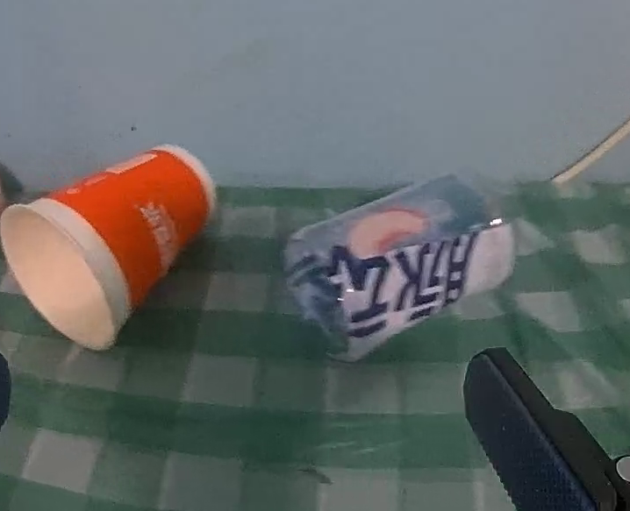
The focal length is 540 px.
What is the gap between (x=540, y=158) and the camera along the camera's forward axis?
1.193 feet

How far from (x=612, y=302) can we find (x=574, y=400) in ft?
0.251

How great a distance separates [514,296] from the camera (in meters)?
0.302

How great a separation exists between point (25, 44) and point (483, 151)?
0.321 meters

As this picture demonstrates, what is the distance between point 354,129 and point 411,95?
0.144 feet

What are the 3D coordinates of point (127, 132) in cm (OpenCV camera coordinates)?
(-12.9, -8.4, 35.0)

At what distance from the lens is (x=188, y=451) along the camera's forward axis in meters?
0.238

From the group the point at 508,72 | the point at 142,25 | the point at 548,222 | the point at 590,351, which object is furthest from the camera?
the point at 548,222

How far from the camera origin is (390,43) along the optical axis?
306 millimetres

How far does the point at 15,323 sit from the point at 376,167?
0.258 meters

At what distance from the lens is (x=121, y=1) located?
281 mm

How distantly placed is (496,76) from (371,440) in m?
0.231

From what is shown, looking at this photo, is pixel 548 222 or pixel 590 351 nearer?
pixel 590 351

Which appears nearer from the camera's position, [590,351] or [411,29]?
[590,351]

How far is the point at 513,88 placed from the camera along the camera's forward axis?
1.067ft

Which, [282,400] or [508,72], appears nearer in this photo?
[282,400]

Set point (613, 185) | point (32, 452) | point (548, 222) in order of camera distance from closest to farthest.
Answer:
point (32, 452) < point (548, 222) < point (613, 185)

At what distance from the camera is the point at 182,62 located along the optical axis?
1.026ft

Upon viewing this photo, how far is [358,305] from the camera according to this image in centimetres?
23.3

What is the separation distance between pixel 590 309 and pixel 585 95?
0.479ft

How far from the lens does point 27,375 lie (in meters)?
0.262

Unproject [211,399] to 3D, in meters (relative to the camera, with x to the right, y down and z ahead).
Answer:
(-0.050, 0.072, 0.259)

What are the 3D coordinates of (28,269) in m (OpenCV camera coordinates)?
(-0.161, 0.011, 0.276)
